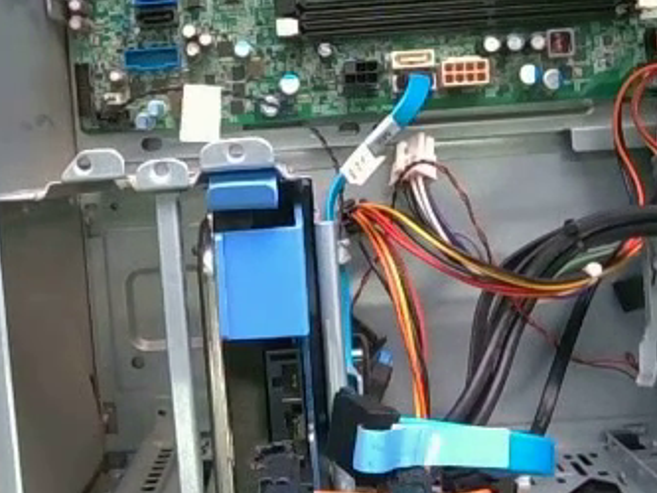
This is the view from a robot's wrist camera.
The point at (381, 223) closer than 20 centimeters to the lens? -> No.
Along the viewing direction, how far away is the disk located at (253, 284)? Tell me briefly. -> It's about 19.5 centimeters away.
How far away does the point at (150, 462) sit from the point where this was shot? Tell me briefly. -> 32.7 centimeters from the camera.
Say which is more distant from the camera: the point at (150, 180) or the point at (316, 87). Tell me briefly. -> The more distant is the point at (316, 87).
